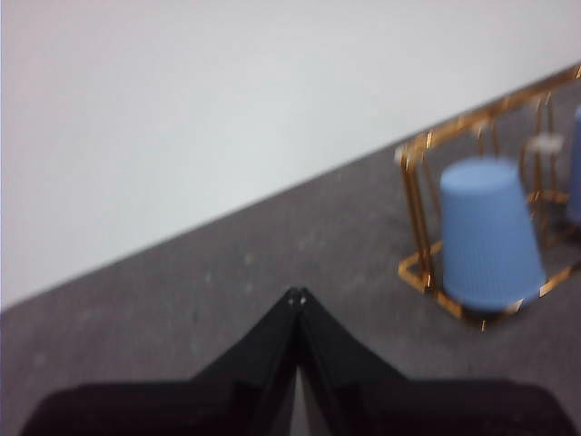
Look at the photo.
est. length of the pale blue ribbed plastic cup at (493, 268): 13.0 centimeters.
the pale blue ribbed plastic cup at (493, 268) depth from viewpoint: 34.1 centimeters.
